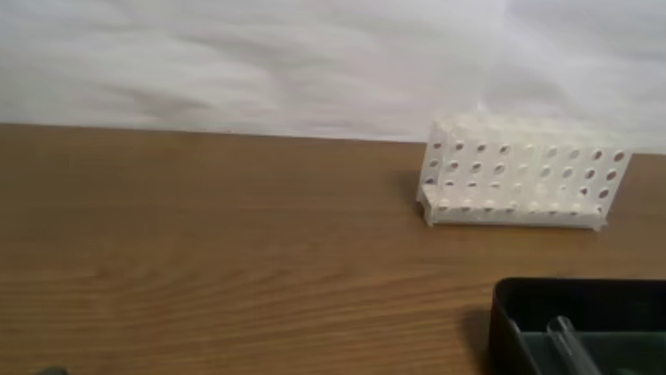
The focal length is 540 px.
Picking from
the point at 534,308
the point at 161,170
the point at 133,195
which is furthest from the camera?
the point at 161,170

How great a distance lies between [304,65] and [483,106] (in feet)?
0.736

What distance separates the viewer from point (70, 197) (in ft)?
1.568

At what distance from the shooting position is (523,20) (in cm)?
61.1

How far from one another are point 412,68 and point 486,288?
0.297 meters

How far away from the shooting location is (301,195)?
0.520m

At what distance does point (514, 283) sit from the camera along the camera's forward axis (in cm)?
35.2

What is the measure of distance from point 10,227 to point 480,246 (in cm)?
39.4

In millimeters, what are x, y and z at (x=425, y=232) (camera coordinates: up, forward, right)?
(-41, 488, 85)

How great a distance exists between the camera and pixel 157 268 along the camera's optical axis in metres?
0.403

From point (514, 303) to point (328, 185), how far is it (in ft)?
0.793

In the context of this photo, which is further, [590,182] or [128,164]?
[128,164]

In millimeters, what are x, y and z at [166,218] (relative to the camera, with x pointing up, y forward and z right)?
(-27, 461, -144)

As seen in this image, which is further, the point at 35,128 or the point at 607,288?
the point at 35,128

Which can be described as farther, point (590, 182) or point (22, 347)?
point (590, 182)

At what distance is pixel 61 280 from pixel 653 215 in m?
0.567

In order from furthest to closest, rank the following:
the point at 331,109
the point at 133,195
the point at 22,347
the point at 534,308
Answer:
the point at 331,109 → the point at 133,195 → the point at 534,308 → the point at 22,347

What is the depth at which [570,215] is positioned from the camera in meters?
0.510

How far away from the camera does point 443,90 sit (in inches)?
25.21

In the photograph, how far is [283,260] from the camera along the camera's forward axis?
427 mm

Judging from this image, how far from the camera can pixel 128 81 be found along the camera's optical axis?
594 millimetres

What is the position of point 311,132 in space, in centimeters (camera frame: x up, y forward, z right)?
(6.5, 64.8, -2.5)

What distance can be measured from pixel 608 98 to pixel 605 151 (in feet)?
0.760
